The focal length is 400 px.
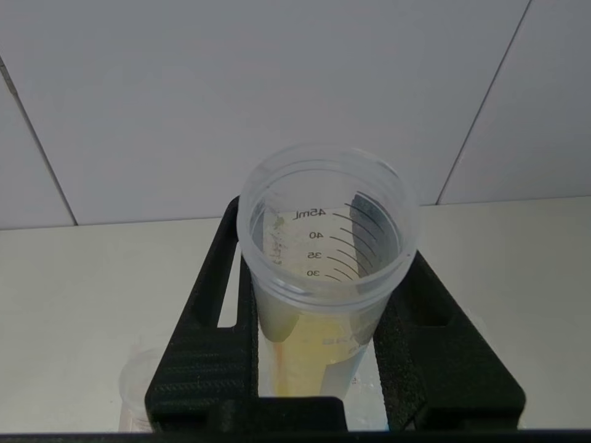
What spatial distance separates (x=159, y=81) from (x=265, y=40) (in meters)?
0.089

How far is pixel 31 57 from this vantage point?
0.275 m

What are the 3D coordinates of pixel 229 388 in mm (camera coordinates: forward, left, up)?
(67, 11, -28)

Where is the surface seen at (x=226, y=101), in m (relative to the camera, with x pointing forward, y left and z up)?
(0.329, 0.058, 0.101)

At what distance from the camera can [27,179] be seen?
1.154 ft

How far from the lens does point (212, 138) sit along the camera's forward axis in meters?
0.356

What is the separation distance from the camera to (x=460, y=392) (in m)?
0.067

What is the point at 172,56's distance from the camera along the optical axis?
294mm

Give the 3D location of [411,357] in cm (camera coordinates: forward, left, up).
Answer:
(7.3, -2.1, -2.5)

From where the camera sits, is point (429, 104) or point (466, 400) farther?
point (429, 104)

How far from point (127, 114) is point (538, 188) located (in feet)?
1.508

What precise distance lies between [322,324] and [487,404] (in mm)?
32

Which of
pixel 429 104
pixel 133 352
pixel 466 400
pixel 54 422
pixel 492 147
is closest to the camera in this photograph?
pixel 466 400

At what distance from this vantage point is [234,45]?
29.6 centimetres

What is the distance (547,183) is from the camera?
1.571 feet

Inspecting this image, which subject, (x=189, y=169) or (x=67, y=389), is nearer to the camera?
(x=67, y=389)

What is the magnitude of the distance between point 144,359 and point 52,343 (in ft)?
0.267

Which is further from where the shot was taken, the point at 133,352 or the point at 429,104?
the point at 429,104

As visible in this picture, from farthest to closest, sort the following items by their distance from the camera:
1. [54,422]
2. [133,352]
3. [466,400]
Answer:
[133,352] → [54,422] → [466,400]

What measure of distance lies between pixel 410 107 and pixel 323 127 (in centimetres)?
8.2

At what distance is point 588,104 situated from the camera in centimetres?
39.8

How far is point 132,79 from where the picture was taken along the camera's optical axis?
11.86 inches
